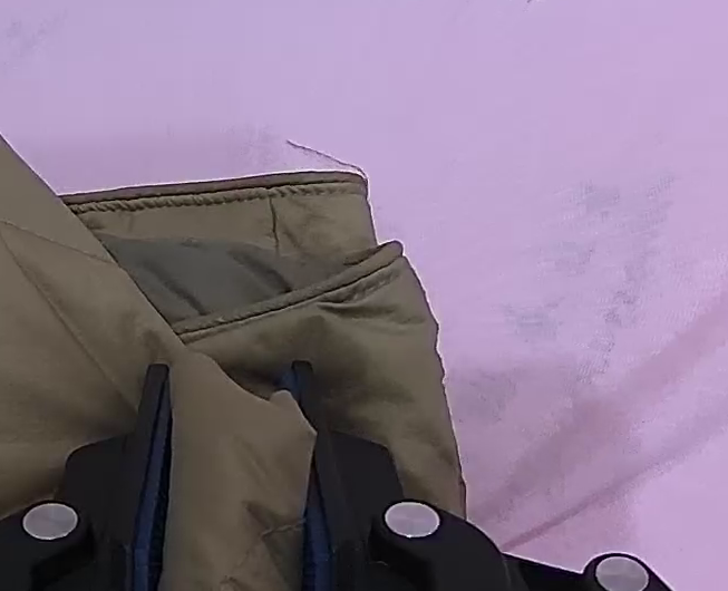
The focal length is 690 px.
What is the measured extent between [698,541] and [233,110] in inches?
6.44

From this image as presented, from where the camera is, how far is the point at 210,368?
4.52 inches

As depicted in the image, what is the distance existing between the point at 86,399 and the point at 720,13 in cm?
20.7

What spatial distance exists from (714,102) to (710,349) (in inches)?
2.90

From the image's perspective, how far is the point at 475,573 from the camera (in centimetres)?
7.7

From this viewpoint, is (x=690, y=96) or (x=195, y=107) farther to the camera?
(x=195, y=107)

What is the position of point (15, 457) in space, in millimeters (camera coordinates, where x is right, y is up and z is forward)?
(-54, -27, 98)

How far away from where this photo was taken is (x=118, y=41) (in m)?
0.214

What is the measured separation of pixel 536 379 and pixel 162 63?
0.492 ft

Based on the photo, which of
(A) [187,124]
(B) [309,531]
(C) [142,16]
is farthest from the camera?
(C) [142,16]

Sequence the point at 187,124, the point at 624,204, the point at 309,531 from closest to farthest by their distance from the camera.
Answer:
the point at 309,531, the point at 624,204, the point at 187,124

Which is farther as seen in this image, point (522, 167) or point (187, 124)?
point (187, 124)

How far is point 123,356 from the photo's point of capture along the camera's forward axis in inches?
4.47

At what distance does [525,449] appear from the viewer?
0.137m

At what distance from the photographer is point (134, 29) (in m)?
0.216

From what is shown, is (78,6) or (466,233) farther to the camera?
(78,6)

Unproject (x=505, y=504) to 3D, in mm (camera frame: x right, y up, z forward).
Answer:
(29, -42, 132)

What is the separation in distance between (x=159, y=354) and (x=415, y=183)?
0.272ft

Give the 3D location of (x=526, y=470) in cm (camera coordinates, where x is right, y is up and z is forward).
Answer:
(3.4, -3.5, 13.5)

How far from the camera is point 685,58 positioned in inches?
7.05

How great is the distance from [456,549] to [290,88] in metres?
0.147

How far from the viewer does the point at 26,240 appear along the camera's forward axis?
11.5cm

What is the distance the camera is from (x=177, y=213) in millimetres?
157
